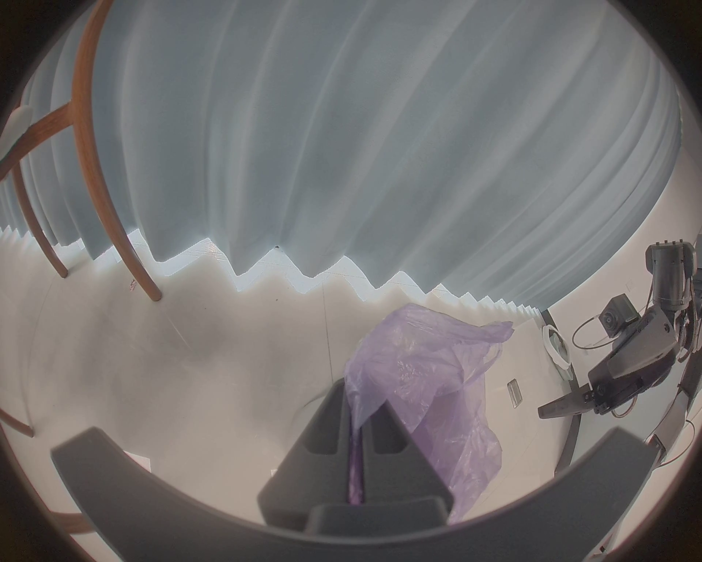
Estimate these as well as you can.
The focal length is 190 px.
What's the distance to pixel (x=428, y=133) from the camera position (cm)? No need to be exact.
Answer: 30 cm
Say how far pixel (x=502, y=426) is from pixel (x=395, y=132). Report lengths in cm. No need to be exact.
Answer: 97 cm
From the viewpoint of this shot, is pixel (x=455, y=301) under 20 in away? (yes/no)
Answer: No
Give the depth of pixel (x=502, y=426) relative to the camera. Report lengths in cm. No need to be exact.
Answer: 48 cm
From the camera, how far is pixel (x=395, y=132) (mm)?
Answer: 287 mm
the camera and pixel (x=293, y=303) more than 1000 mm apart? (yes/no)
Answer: No
